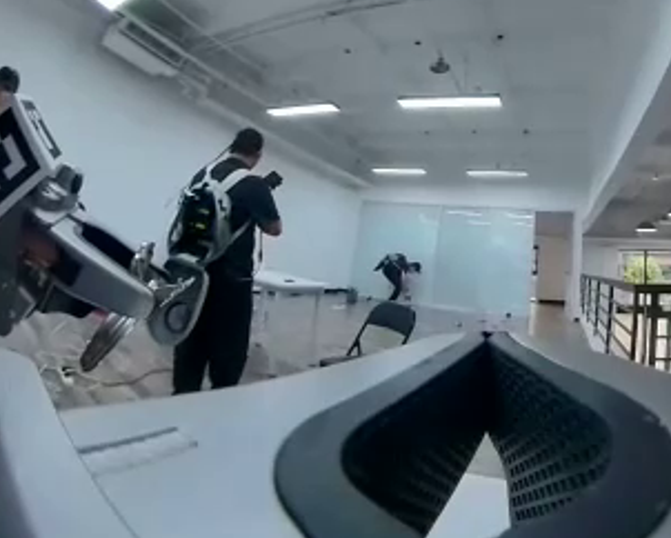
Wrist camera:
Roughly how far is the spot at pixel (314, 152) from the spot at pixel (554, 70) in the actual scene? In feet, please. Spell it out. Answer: fourteen feet
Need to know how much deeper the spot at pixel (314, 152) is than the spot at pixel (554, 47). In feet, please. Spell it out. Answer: twelve feet
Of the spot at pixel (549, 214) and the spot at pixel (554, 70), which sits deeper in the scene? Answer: the spot at pixel (549, 214)
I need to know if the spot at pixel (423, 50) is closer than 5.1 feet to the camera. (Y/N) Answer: N
